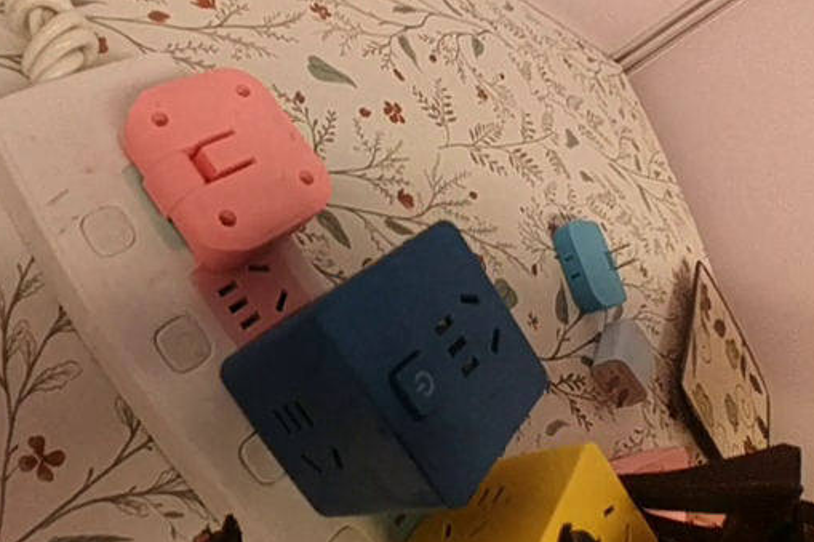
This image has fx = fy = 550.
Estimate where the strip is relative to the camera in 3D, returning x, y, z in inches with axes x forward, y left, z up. (5.7, 3.9, 1.2)
